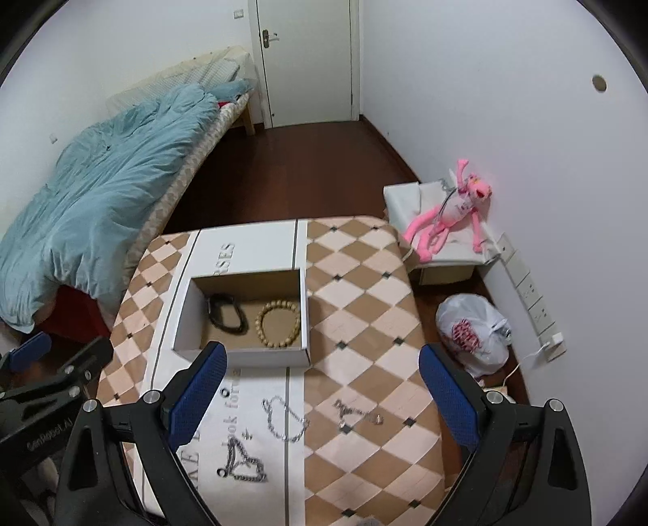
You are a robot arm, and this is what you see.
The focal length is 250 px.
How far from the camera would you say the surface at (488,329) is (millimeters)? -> 606 mm
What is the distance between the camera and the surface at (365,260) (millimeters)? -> 442 mm
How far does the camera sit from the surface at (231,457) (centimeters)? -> 24.8 cm
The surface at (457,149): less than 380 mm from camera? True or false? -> False
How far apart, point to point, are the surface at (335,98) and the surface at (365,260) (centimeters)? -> 224.0 cm
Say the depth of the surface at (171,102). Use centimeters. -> 117.2 cm
